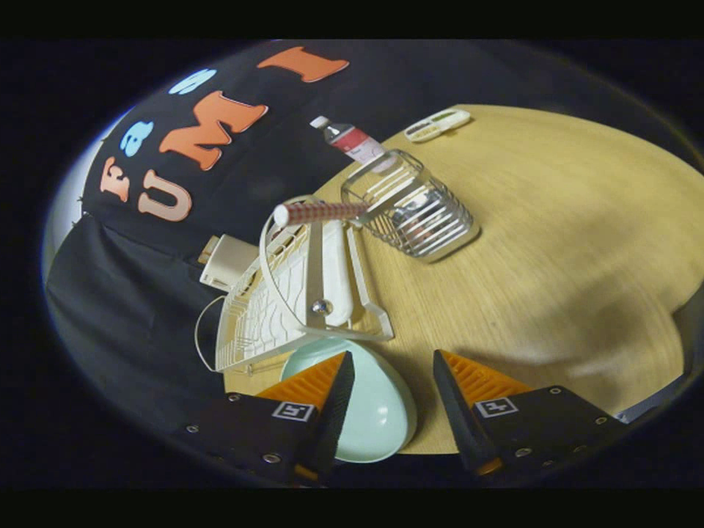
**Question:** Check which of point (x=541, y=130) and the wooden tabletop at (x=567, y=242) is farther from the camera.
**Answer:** point (x=541, y=130)

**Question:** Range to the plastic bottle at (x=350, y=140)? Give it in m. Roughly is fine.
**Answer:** roughly 0.35 metres

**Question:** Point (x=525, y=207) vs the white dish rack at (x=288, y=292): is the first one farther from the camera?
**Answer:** no

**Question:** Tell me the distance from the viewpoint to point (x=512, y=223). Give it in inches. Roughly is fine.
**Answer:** roughly 7 inches

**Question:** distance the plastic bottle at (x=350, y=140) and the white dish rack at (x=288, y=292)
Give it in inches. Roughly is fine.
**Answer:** roughly 13 inches

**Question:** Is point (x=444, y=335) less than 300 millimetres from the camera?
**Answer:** yes

